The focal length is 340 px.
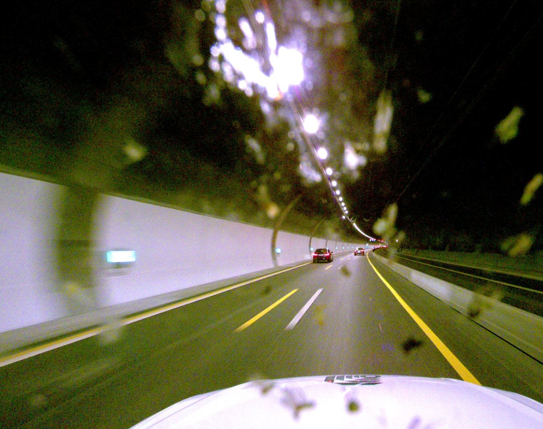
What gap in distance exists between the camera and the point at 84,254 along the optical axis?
999cm

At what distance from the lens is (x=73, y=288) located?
9400 mm

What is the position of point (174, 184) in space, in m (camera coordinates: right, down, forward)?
(-3.22, -0.98, 13.28)

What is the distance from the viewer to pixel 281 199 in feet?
83.5

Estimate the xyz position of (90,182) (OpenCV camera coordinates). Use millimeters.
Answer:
(-4326, -734, 9875)

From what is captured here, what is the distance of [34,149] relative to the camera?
27.2ft

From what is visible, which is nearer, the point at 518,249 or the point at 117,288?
the point at 117,288

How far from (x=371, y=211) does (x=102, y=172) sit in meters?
52.4

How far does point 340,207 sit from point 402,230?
94.8 feet

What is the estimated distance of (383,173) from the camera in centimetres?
2990

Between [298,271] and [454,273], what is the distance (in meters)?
9.72

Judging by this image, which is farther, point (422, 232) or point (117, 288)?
point (422, 232)

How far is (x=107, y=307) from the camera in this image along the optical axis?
9787mm

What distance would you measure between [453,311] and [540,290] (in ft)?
17.2

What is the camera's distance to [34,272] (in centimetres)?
862

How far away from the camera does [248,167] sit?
17.2 meters

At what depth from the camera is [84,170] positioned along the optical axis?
9611 millimetres

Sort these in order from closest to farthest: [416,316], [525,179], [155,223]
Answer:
1. [416,316]
2. [155,223]
3. [525,179]

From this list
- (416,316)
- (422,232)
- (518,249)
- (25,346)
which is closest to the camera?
(25,346)

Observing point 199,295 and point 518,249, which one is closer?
point 199,295

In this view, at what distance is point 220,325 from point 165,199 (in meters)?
7.13

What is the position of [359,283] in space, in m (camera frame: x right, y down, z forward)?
(3.74, 2.86, 13.95)

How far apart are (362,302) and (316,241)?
4569 cm
